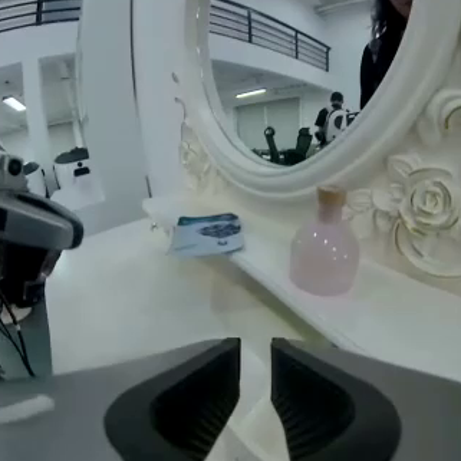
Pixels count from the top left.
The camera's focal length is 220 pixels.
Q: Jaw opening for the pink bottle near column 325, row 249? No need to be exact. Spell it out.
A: sixty-nine millimetres
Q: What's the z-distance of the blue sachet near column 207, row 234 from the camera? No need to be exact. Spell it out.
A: three hundred forty-seven millimetres
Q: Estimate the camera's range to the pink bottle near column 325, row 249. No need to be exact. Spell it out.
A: two hundred ten millimetres
